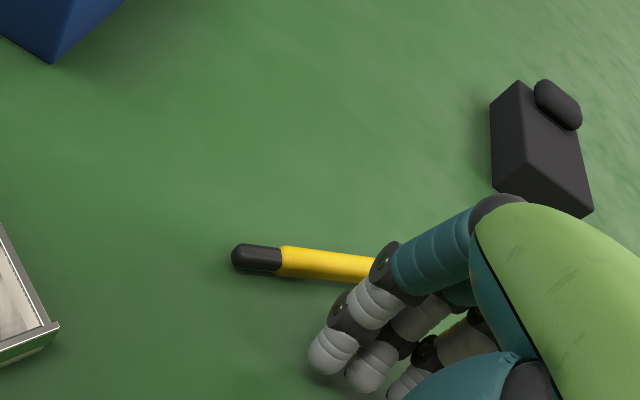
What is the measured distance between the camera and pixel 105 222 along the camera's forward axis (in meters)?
0.191

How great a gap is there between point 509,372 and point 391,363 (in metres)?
0.104

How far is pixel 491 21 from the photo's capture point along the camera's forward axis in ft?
1.811

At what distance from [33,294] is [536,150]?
301 mm

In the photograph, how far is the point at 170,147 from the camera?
226mm

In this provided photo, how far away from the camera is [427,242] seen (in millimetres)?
156

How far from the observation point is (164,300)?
0.613 feet

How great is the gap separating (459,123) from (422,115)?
3.8 cm

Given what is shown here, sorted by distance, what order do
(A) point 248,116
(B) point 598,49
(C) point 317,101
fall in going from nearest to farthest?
(A) point 248,116, (C) point 317,101, (B) point 598,49

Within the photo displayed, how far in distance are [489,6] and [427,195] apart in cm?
34.8

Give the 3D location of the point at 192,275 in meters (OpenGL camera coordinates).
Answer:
(-0.045, -0.027, -0.198)

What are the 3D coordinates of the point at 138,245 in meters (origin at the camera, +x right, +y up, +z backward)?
(-0.062, -0.016, -0.193)

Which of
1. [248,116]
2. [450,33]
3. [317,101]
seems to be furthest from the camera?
[450,33]

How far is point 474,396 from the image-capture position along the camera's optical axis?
0.306ft

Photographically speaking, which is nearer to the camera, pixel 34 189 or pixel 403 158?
pixel 34 189

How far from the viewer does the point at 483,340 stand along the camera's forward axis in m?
0.186

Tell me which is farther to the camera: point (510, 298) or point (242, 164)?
point (242, 164)

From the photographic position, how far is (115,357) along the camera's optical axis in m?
0.168

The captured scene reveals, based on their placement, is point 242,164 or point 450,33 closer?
point 242,164

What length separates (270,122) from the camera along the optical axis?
27.1cm

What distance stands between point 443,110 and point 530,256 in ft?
0.938

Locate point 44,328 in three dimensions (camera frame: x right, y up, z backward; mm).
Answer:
(-72, -33, -147)

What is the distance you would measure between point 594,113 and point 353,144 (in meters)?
0.381
